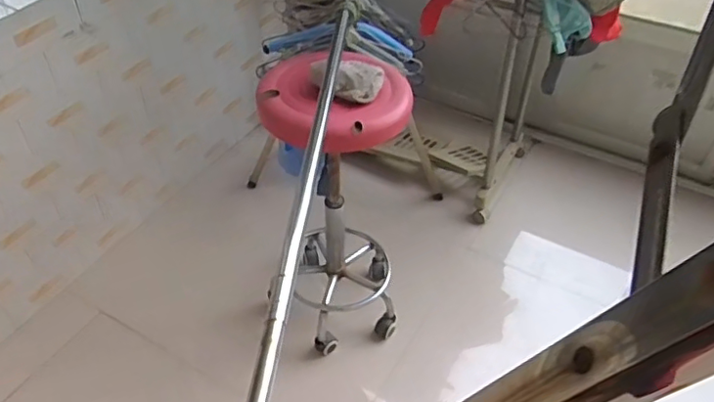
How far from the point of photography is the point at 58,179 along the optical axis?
1627 mm

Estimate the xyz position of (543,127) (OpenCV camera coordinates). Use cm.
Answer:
(76.6, -29.9, 255.8)

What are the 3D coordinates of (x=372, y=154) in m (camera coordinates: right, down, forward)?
(0.053, -0.183, 2.399)

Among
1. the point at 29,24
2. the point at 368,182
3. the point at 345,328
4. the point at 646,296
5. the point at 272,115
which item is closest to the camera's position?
the point at 646,296

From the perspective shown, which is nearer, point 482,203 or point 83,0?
point 83,0

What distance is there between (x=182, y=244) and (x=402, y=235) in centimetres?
89.1

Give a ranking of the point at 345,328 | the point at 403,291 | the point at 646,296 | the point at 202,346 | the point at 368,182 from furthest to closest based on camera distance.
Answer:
the point at 403,291, the point at 368,182, the point at 202,346, the point at 345,328, the point at 646,296

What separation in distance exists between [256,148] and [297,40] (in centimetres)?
83.8

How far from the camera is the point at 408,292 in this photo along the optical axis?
2.610 m

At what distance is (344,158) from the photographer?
2.322 m

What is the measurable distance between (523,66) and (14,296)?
1.805 meters

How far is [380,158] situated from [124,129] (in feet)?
3.316

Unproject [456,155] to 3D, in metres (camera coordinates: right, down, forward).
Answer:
(0.372, -0.171, 2.319)

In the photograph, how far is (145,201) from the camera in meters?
1.947

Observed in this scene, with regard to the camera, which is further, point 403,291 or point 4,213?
point 403,291

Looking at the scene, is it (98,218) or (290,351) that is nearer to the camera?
(290,351)

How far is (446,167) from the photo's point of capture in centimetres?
218.1

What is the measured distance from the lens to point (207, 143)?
215.4 centimetres

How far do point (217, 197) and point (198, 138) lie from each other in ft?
0.736

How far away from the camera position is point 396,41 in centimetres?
151.0

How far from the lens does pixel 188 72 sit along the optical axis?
1955mm

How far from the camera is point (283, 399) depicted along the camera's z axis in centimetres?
157.9

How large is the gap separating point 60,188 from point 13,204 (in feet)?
0.494
